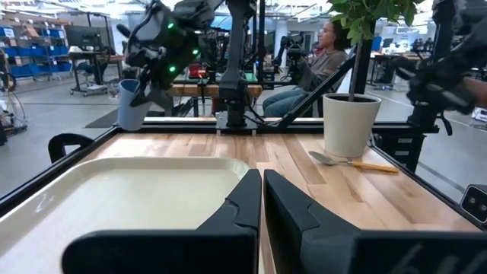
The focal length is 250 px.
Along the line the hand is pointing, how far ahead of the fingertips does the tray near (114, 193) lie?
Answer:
Around 0.287 meters
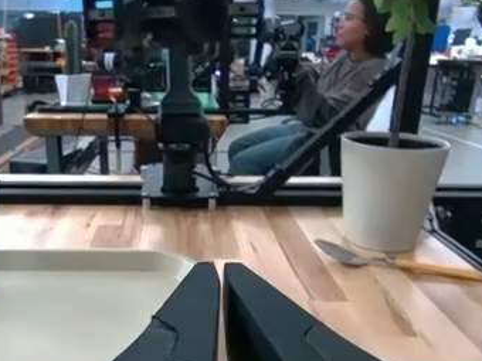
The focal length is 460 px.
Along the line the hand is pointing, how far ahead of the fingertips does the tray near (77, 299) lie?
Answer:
Around 0.325 meters
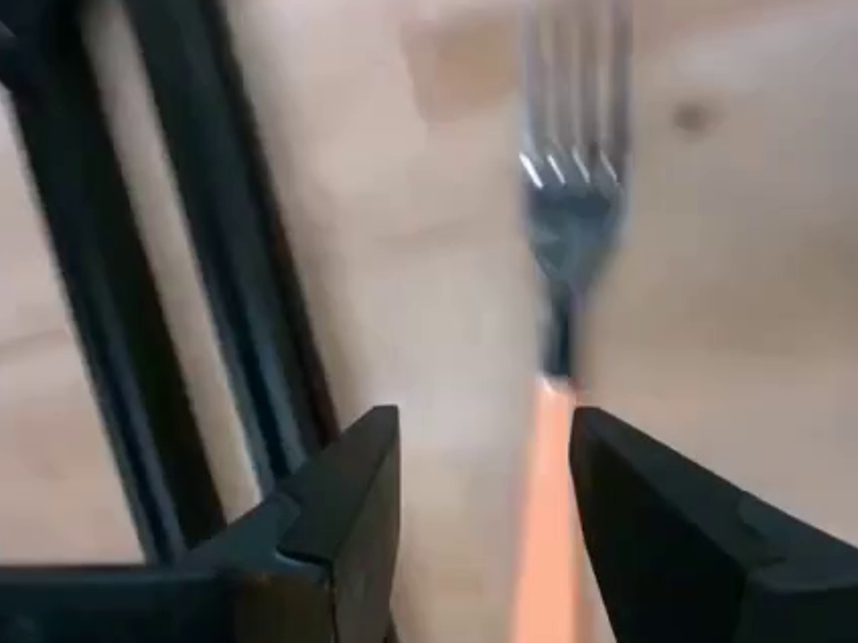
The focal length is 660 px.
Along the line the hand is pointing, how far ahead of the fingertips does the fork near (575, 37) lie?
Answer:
Around 0.079 meters
